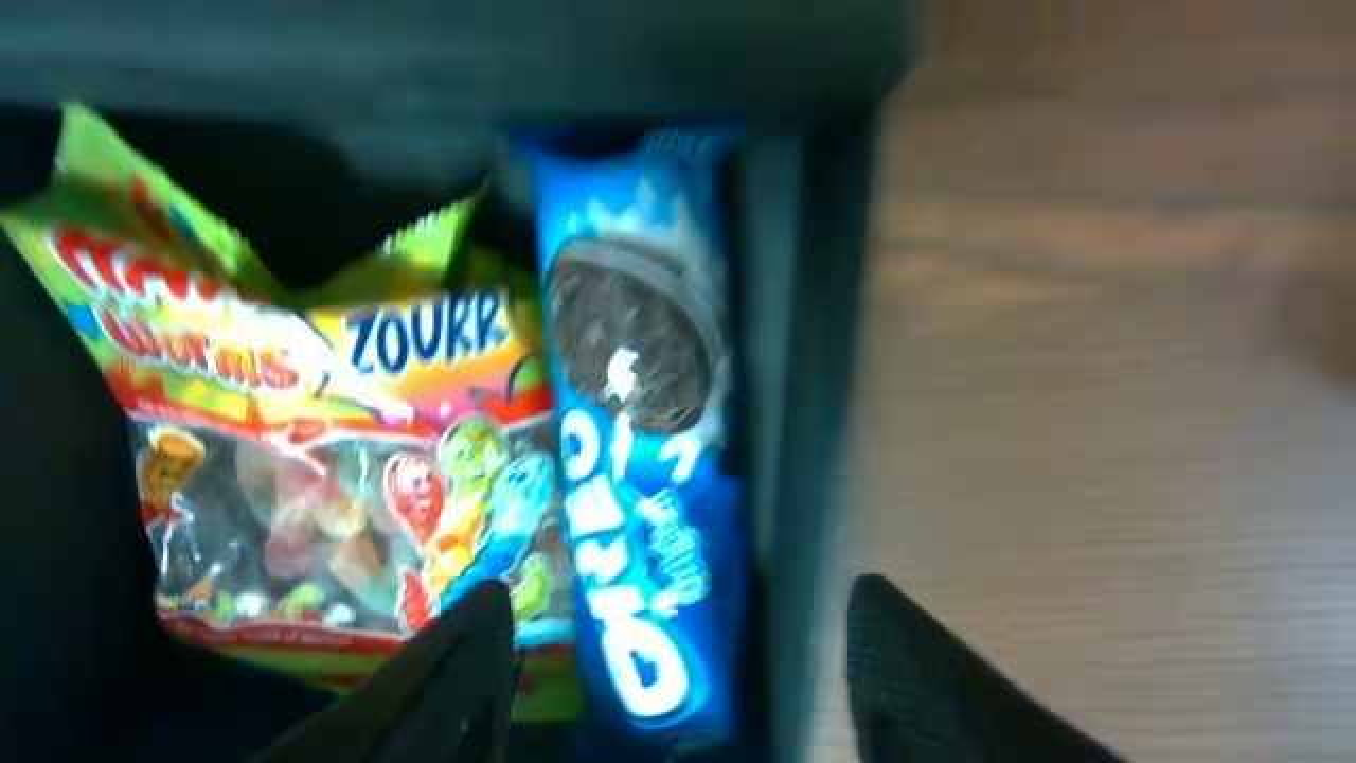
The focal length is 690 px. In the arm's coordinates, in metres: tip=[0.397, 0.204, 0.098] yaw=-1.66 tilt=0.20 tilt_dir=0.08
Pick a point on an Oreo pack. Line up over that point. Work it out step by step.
Oreo pack: at (632, 458)
Going straight down, the gripper lands at: (682, 463)
Offset right in the picture: about -0.012 m
Offset up in the picture: about 0.001 m
Picture right, in the arm's axes = (cos(yaw), sin(yaw)) = (cos(-1.66), sin(-1.66)) = (-0.089, -0.996)
Picture up, in the arm's axes = (-sin(yaw), cos(yaw)) = (0.996, -0.089)
Move = offset right * picture right + offset up * picture up = -0.012 * (-0.089, -0.996) + 0.001 * (0.996, -0.089) = (0.002, 0.012) m
New position = tip + move = (0.397, 0.204) + (0.002, 0.012) = (0.399, 0.216) m
Length of the move = sqrt(0.002^2 + 0.012^2) = 0.012 m
Lined up to begin with (within 0.02 m)? 0.012 < 0.02, so yes
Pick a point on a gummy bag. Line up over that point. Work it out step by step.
Gummy bag: at (318, 458)
Going straight down, the gripper lands at: (682, 463)
Offset right in the picture: about -0.087 m
Offset up in the picture: about -0.001 m
Picture right, in the arm's axes = (cos(yaw), sin(yaw)) = (cos(-1.66), sin(-1.66)) = (-0.089, -0.996)
Picture up, in the arm's axes = (-sin(yaw), cos(yaw)) = (0.996, -0.089)
Move = offset right * picture right + offset up * picture up = -0.087 * (-0.089, -0.996) + (-0.001) * (0.996, -0.089) = (0.007, 0.087) m
New position = tip + move = (0.397, 0.204) + (0.007, 0.087) = (0.404, 0.291) m
Length of the move = sqrt(0.007^2 + 0.087^2) = 0.087 m
Lined up to begin with (within 0.02 m)? 0.087 >= 0.02, so no
